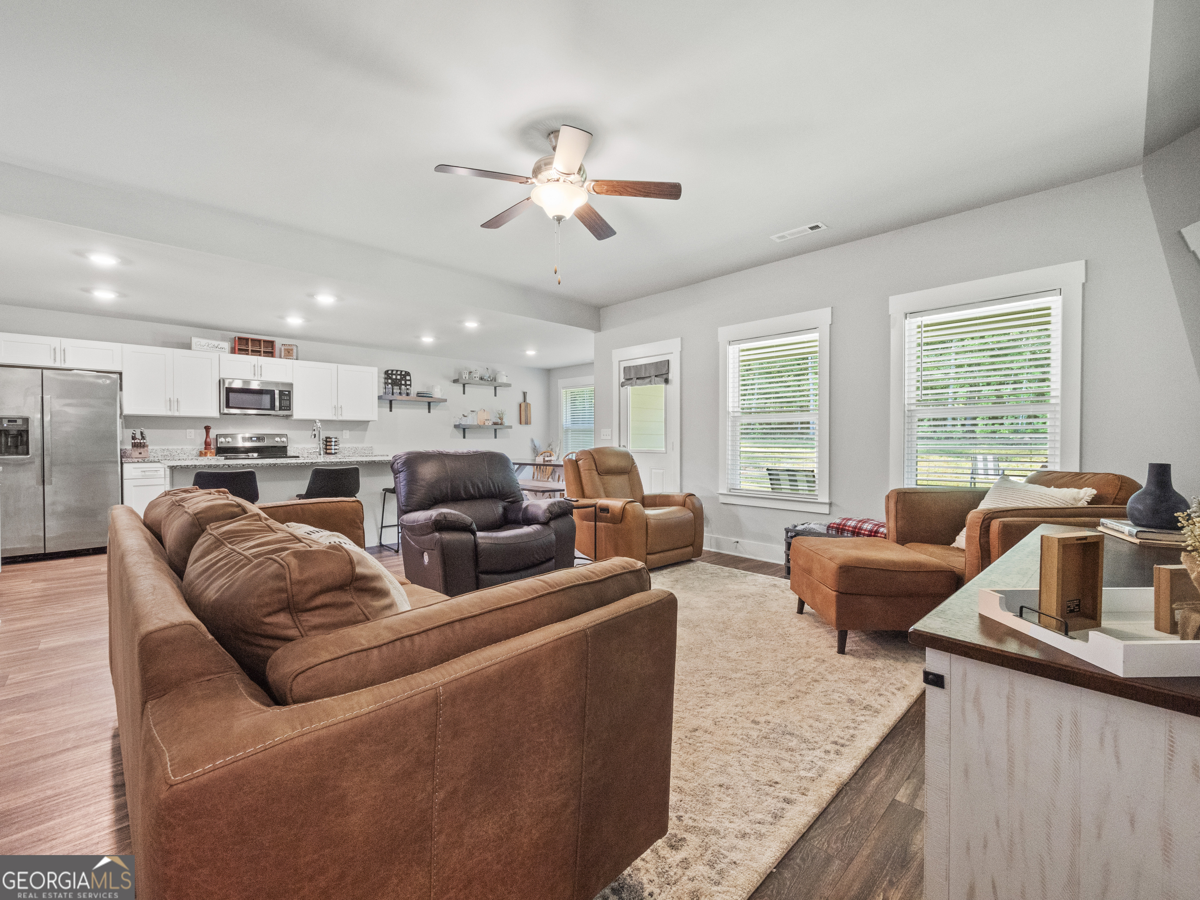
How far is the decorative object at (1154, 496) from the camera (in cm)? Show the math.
Opposite edges: (1159, 463), (1159, 529)
Actual size ~ 21.2 cm
Size in the image = 529 - 463 = 66 px
Focal length ~ 490 px
Depth = focal length * actual size / size in the image = 490 * 21.2 / 66 = 157.4 cm
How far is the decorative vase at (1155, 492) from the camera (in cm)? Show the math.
Opposite edges: (1158, 463), (1158, 528)
Actual size ~ 21.2 cm
Size in the image = 528 - 463 = 65 px
Depth = focal length * actual size / size in the image = 490 * 21.2 / 65 = 159.8 cm
